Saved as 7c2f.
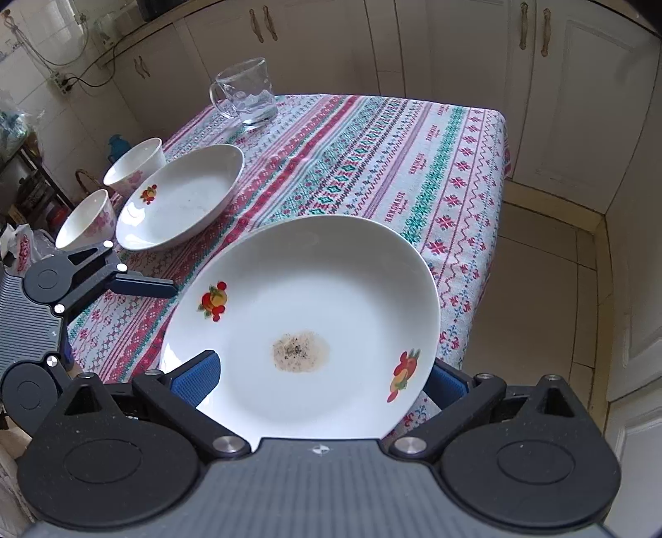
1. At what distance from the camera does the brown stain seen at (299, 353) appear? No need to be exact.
About 20 centimetres from the camera.
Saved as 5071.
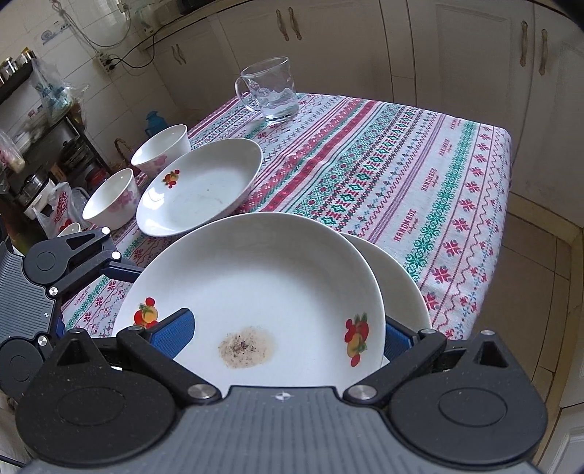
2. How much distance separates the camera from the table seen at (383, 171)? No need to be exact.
Somewhere near 28 centimetres.
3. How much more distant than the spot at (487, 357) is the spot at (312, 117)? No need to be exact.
That's about 32 centimetres.
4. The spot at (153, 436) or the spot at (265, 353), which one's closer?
Pretty sure it's the spot at (153, 436).
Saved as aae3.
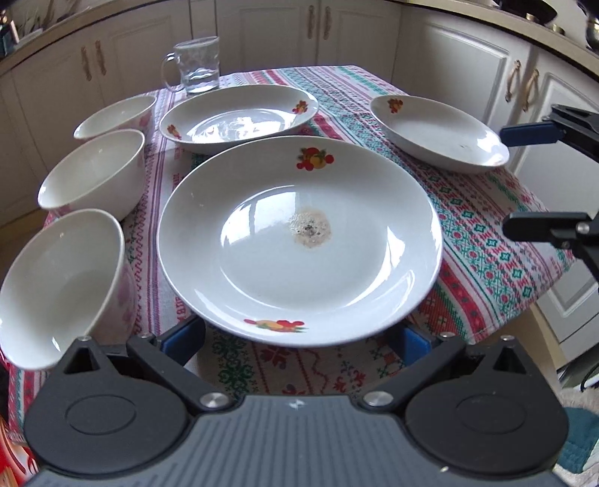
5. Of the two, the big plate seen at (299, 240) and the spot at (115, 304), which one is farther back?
It would be the big plate seen at (299, 240).
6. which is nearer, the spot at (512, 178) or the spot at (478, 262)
The spot at (478, 262) is nearer.
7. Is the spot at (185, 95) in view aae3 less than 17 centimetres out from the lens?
No.
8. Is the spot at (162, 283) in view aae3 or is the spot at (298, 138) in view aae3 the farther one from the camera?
It would be the spot at (298, 138) in view aae3.
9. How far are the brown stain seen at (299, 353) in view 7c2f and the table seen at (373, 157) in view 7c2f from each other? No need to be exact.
23 centimetres
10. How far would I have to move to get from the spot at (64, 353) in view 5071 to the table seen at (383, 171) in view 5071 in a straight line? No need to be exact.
Around 31 centimetres.
